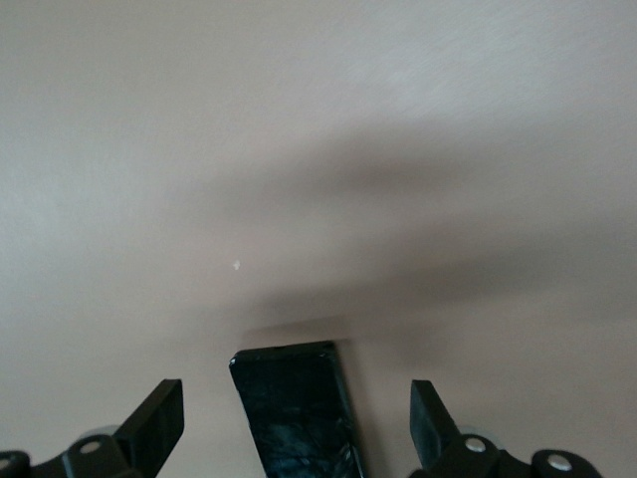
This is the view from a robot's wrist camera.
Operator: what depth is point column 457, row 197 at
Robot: Somewhere near 193 millimetres.
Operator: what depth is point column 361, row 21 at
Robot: Somewhere near 178 millimetres.
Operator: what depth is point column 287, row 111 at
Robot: Somewhere near 197 millimetres.
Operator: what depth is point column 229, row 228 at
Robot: Somewhere near 225 millimetres.
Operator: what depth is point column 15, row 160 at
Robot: Somewhere near 242 millimetres.
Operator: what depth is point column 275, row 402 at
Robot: Somewhere near 244 millimetres.
